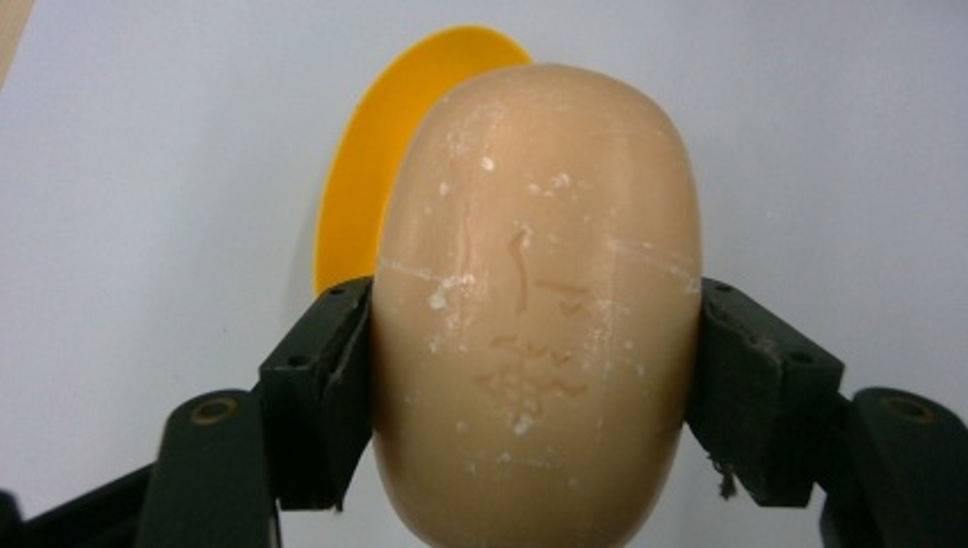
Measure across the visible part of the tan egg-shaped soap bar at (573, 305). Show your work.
True size ≈ 5.5 cm
Edge pixels: (373, 305), (697, 305)
Apparent size = 697 − 373 = 324 px
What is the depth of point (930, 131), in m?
0.20
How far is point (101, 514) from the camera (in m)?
0.06
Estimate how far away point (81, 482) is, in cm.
21.0
